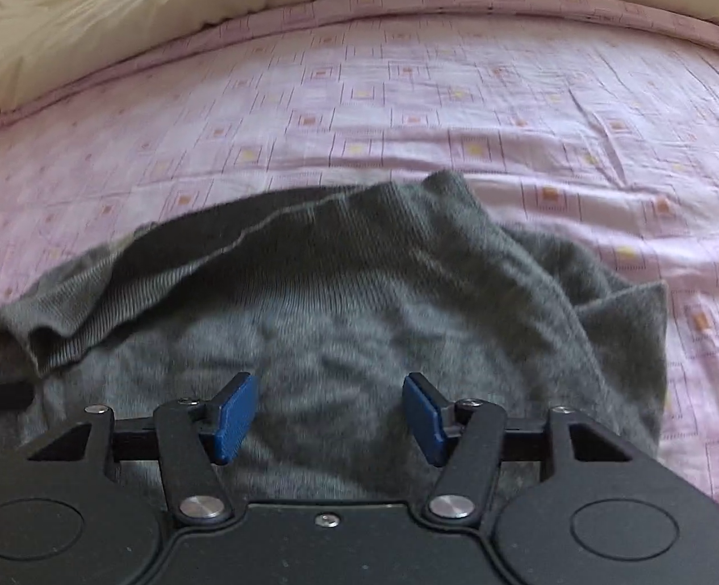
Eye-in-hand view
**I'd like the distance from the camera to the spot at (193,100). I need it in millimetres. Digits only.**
377

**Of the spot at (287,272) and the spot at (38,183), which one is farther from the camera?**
spot at (38,183)

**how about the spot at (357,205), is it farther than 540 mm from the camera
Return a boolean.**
false

